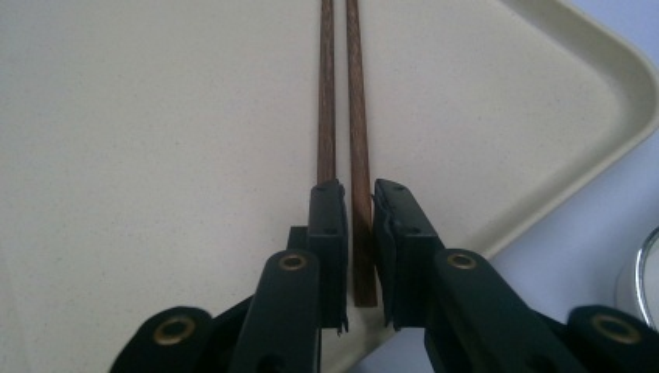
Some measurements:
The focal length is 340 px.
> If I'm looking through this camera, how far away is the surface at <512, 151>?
Maybe 5.3 in.
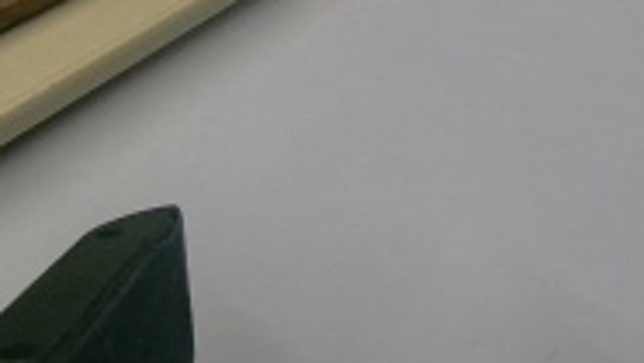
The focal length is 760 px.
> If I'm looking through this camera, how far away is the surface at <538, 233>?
Maybe 6.6 in.
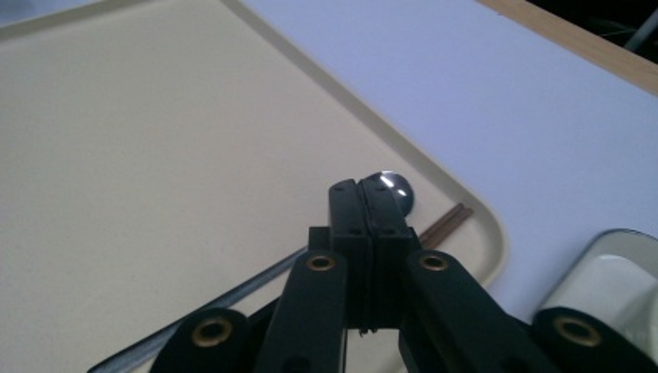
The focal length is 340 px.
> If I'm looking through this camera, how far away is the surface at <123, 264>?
Maybe 7.1 in.
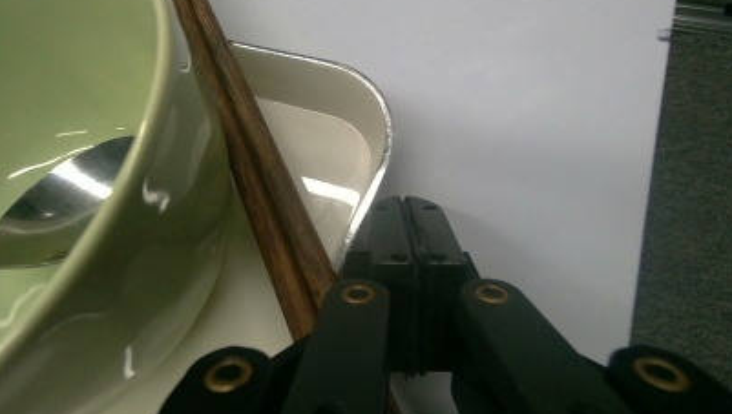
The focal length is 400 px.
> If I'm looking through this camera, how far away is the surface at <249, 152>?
Maybe 4.4 in.
